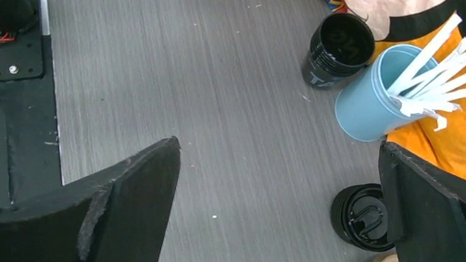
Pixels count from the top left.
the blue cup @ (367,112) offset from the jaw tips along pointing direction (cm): 25.3
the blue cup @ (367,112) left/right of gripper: right
